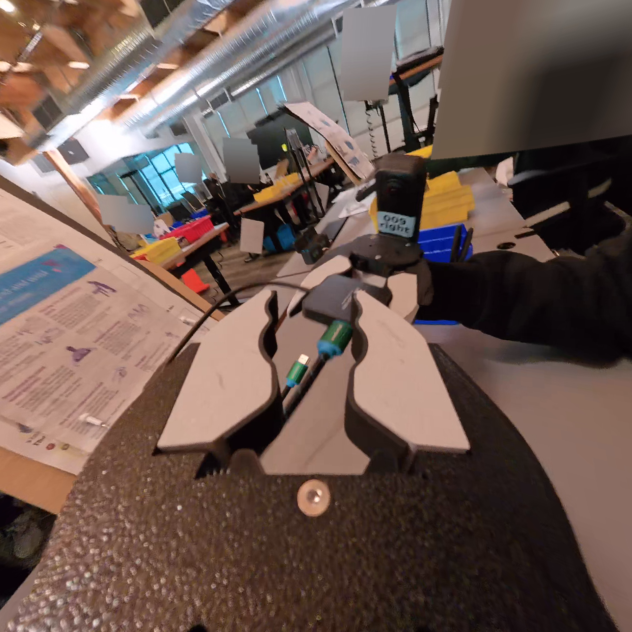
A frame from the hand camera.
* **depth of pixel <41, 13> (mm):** 3125
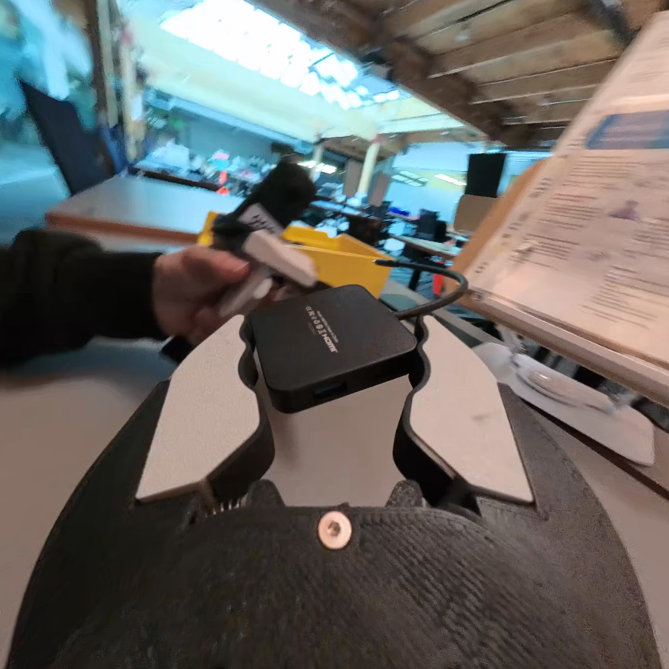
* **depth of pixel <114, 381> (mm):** 233
